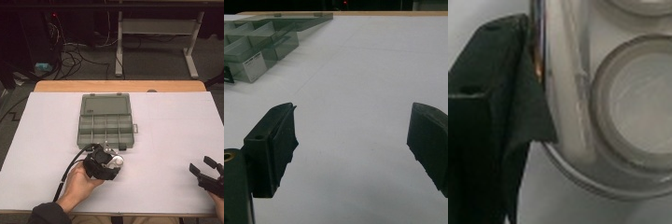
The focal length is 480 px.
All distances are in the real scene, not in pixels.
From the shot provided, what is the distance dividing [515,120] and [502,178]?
0.010 meters

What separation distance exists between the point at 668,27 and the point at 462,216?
0.159ft

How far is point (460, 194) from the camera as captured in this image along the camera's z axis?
0.080m

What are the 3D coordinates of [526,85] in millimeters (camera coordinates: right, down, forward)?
(-6, -5, 87)

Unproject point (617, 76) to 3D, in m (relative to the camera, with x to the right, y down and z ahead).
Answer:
(0.010, -0.006, 0.081)

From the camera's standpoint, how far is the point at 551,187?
126mm

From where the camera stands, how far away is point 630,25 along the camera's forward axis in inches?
3.39

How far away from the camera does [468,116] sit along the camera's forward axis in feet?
0.243

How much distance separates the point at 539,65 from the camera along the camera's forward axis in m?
0.089

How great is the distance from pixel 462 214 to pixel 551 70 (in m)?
0.029

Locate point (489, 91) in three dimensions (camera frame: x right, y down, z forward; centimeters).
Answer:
(-1.0, -0.3, 7.3)

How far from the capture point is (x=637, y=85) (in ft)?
0.266

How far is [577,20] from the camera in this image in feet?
0.284

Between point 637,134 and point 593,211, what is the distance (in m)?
0.049

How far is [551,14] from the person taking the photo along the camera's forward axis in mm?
88

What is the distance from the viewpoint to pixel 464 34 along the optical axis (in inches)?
5.30
